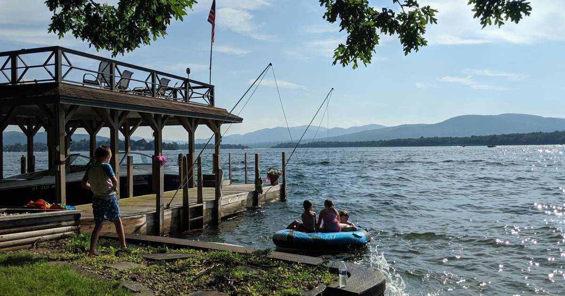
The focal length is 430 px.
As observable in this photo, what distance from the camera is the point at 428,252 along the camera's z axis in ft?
42.4

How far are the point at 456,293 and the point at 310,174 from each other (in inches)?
1505

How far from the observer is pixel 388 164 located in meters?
66.8

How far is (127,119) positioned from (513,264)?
50.2ft

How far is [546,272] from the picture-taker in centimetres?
1098

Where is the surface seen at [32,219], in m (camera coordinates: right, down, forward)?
(-5.07, 1.45, 8.69)

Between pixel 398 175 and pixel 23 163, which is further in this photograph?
pixel 398 175

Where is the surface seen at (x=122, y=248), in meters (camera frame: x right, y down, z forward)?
(-3.11, 1.95, 8.29)

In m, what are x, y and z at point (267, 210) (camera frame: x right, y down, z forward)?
(-0.72, 2.94, 20.27)

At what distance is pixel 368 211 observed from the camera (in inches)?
836

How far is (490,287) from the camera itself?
385 inches

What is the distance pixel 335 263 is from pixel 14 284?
4.91m

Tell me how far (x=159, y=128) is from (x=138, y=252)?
842 cm

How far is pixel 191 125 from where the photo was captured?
59.9ft

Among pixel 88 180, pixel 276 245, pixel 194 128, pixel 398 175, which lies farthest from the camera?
pixel 398 175

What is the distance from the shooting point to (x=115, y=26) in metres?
9.41

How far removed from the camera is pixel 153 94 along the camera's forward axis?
16.4 meters

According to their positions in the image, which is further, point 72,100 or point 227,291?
point 72,100

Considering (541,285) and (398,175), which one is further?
(398,175)

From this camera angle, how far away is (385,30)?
7.98 m

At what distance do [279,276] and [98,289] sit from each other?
264 centimetres

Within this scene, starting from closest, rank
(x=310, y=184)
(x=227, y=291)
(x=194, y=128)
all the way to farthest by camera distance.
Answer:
1. (x=227, y=291)
2. (x=194, y=128)
3. (x=310, y=184)

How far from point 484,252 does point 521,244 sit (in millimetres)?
2086
